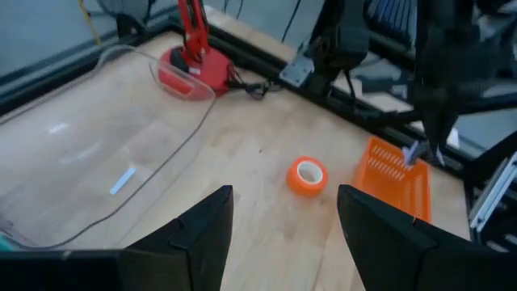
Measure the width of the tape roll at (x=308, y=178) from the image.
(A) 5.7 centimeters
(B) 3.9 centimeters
A
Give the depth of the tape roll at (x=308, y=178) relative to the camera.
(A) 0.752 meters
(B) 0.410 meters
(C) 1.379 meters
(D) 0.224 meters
B
